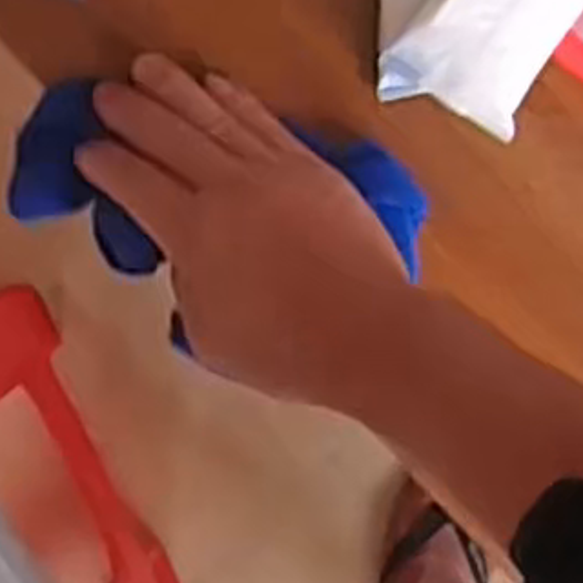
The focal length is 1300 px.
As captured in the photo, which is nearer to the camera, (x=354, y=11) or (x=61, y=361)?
(x=354, y=11)

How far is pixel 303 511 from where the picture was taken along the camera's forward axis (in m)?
1.20

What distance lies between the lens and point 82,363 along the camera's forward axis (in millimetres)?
1271

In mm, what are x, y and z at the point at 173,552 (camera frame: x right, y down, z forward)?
(-112, 249, 1277)

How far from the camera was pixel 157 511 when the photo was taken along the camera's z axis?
1279 mm

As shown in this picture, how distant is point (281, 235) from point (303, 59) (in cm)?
11.4

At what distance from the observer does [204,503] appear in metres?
1.25

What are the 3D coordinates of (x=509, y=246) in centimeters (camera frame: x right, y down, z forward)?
(9.4, -1.9, 55.9)

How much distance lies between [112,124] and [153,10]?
2.25 inches

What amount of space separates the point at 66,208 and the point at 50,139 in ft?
0.10

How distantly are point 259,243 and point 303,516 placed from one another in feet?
2.50

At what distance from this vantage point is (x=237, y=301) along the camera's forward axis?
476 millimetres

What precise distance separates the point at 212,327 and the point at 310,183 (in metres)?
0.07

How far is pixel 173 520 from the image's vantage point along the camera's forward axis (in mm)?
1275

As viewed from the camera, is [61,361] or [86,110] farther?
[61,361]

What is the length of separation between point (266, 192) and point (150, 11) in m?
0.11

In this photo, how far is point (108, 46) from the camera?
0.55m

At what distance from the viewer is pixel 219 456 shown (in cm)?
122.9

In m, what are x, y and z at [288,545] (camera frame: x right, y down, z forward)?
(-0.002, 0.232, 1.216)

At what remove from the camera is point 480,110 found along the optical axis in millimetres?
524

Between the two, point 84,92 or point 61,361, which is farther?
point 61,361
